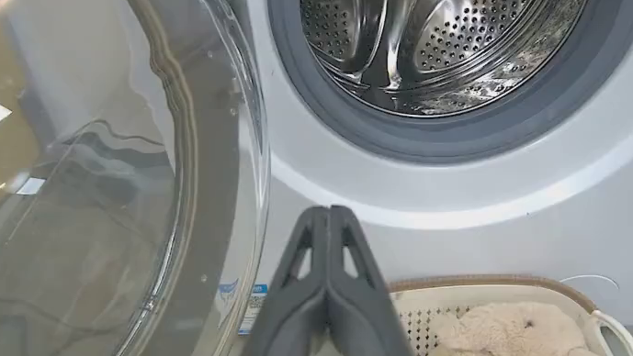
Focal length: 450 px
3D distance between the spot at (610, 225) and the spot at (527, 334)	16.2 cm.
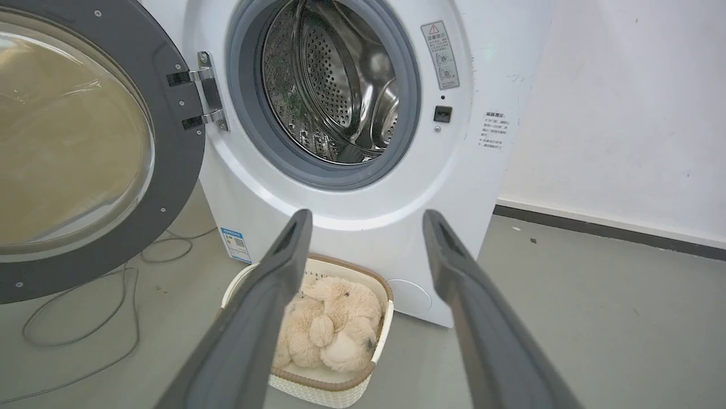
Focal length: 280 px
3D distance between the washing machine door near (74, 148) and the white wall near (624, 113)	113.0 cm.
